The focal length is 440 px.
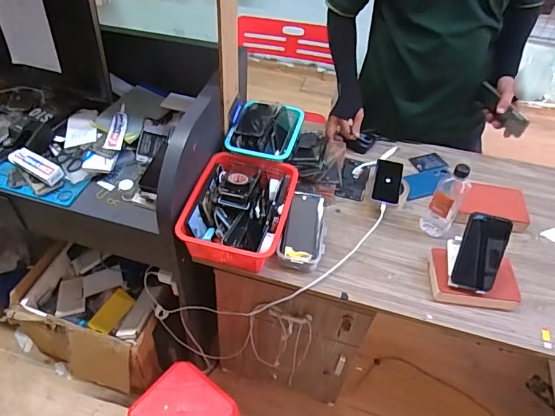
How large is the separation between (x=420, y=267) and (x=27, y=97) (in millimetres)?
1152

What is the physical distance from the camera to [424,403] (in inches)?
59.51

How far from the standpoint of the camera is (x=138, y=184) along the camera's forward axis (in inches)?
40.26

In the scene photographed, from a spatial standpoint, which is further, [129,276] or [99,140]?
[129,276]

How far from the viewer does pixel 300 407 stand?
1486 mm

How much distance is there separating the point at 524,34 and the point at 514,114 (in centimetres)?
21.6

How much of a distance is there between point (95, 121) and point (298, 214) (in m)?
0.596

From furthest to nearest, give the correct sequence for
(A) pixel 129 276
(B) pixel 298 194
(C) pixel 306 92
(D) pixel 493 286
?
(C) pixel 306 92 → (A) pixel 129 276 → (B) pixel 298 194 → (D) pixel 493 286

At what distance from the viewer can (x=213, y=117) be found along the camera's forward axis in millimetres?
1016

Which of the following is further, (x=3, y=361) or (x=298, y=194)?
(x=3, y=361)

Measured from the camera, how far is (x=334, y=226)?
107.0 centimetres

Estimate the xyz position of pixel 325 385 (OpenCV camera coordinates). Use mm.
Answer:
(139, 525, 1319)

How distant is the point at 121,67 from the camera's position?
1284 mm

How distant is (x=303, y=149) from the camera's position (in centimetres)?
114.2

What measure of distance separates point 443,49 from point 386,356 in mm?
1030

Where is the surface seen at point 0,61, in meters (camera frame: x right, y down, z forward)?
(-0.776, -0.412, 1.170)

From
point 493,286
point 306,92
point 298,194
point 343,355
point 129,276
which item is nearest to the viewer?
point 493,286

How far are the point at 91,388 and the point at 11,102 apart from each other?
970 millimetres

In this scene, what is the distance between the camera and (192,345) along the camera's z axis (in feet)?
4.371

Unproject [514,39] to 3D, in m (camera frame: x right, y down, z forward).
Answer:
(0.605, -0.434, 1.193)

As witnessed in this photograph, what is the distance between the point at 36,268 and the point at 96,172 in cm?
58.9

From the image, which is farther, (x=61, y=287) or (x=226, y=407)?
(x=61, y=287)

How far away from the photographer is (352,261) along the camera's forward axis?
994 mm
